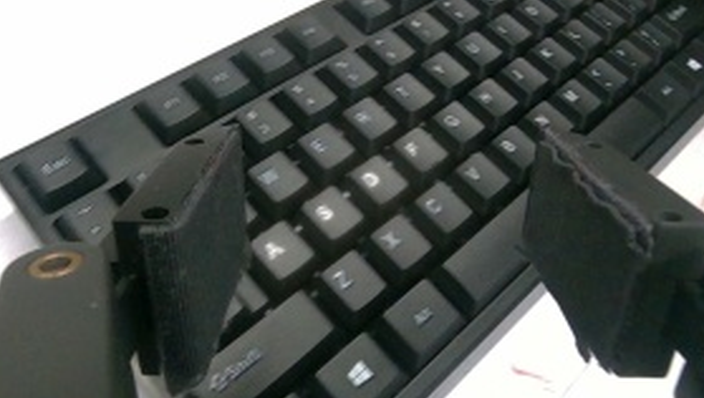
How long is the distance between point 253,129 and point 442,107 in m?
0.067

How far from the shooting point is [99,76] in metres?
0.197

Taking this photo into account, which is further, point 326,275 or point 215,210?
point 326,275

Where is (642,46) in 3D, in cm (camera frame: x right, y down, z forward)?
(11.8, -6.2, 22.5)

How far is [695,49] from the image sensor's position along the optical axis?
227 millimetres

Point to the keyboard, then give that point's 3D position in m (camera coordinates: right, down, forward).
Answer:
(422, 107), at (0.024, -0.031, 0.184)

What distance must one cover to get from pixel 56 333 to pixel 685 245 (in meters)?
0.083

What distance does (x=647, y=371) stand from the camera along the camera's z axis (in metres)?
0.084

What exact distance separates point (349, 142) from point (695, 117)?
0.455ft

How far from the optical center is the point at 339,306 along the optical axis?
0.145 m

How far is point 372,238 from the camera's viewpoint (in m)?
0.156

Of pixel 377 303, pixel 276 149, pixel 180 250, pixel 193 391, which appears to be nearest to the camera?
pixel 180 250

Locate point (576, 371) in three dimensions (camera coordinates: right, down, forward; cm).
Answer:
(6.8, 5.2, 16.4)

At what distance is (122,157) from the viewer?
0.160m

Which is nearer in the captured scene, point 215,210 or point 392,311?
point 215,210

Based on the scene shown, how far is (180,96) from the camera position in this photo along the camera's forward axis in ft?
0.561

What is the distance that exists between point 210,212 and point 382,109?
0.107 metres

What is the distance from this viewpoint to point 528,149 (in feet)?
0.599
